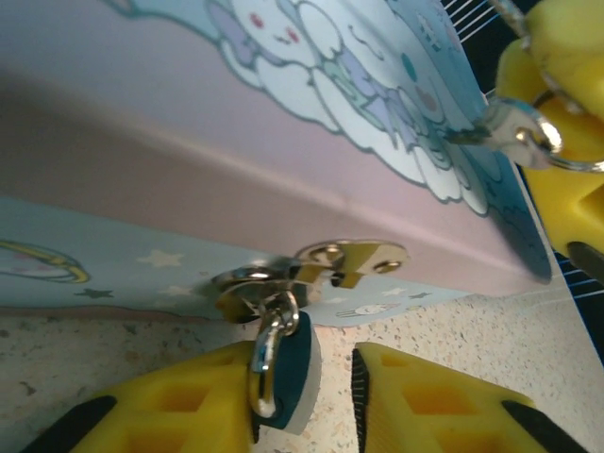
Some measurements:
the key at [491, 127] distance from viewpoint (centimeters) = 6.3
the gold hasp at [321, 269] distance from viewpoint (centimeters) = 6.1
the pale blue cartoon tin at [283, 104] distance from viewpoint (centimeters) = 4.3
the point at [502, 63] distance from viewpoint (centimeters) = 6.2
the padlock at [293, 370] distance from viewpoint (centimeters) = 7.6
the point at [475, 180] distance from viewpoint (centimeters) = 8.3
